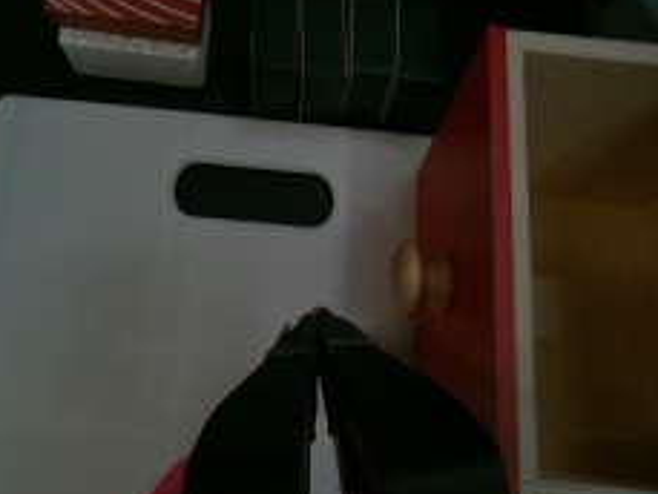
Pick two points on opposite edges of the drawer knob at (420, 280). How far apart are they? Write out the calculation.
True span ≈ 2.4 cm
Edges: (392, 280), (452, 280)
Span in the image = 452 - 392 = 60 px
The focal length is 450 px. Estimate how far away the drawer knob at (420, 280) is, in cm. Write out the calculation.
Distance from the camera = focal length * true span / span in the image = 450 * 2.4 / 60 = 18.0 cm
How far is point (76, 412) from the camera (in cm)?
21.2
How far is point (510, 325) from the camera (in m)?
0.134
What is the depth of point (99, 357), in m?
0.217
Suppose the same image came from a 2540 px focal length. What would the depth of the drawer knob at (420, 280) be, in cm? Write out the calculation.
Distance from the camera = focal length * true span / span in the image = 2540 * 2.4 / 60 = 101.6 cm
